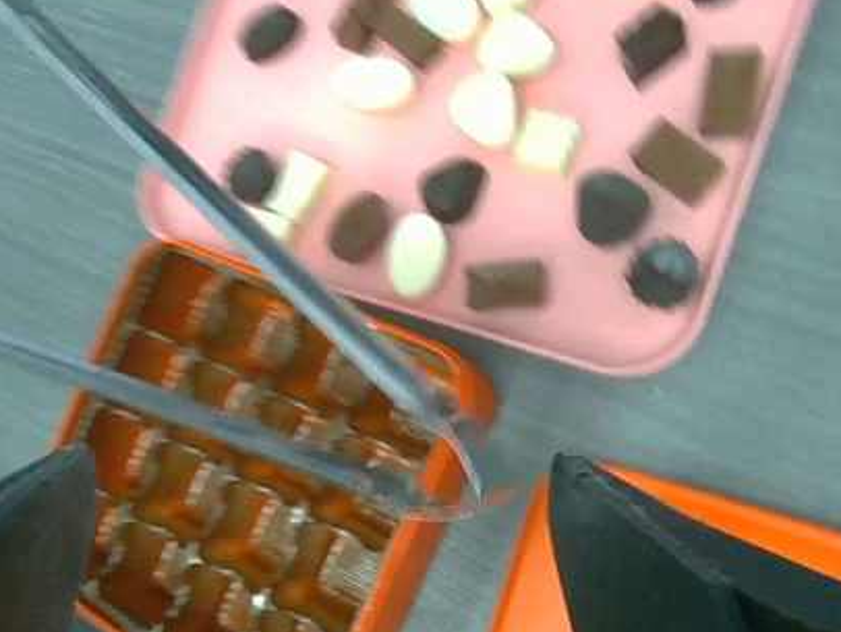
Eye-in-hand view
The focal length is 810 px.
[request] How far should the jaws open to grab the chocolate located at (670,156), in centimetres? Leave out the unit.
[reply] 2.4
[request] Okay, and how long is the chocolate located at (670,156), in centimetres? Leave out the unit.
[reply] 3.5
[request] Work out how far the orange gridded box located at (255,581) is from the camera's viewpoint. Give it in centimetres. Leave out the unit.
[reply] 40.5
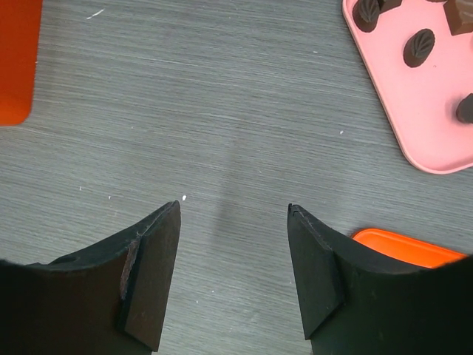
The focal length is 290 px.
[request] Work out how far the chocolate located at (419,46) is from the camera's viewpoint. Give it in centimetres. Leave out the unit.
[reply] 28.0
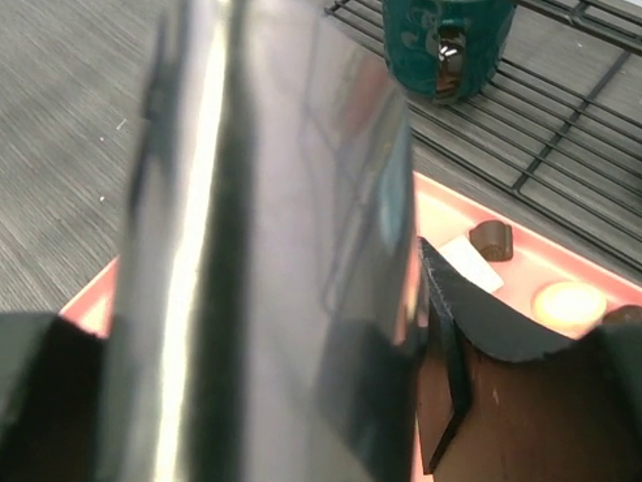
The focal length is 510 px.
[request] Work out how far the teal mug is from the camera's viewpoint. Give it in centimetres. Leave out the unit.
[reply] 29.5
